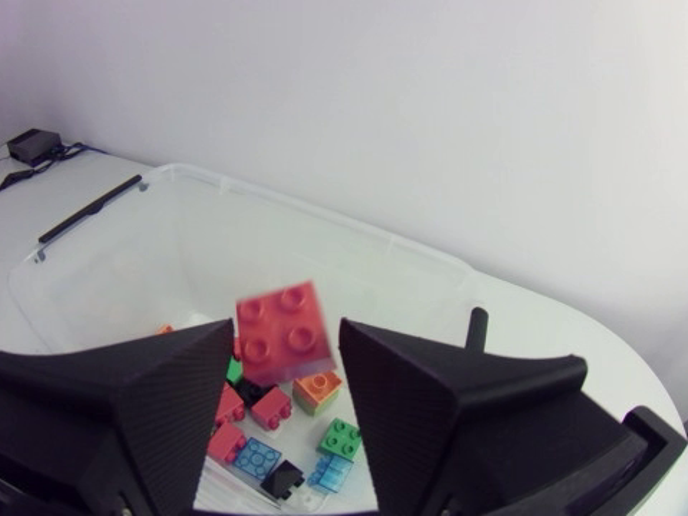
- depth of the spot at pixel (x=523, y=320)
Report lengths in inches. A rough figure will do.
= 17
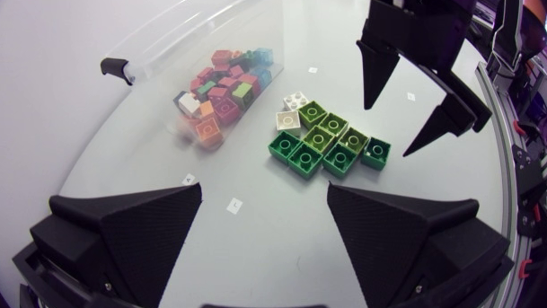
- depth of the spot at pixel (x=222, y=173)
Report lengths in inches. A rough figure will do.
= 11
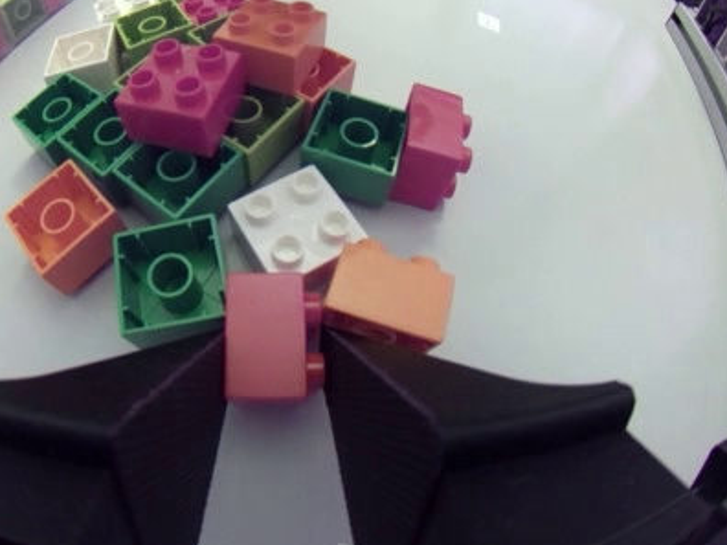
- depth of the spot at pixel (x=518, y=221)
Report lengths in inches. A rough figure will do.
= 6
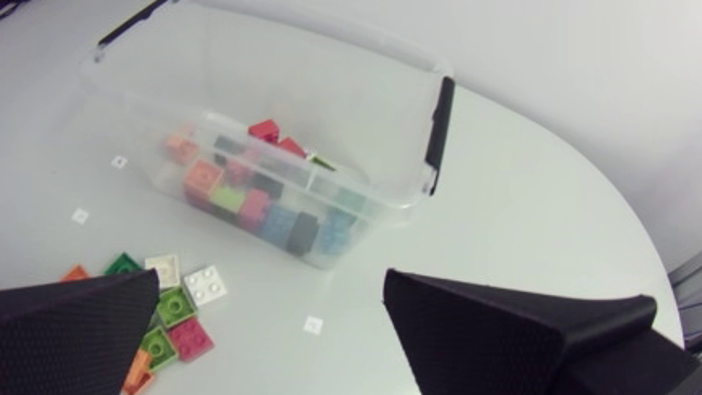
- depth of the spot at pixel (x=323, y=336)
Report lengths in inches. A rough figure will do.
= 13
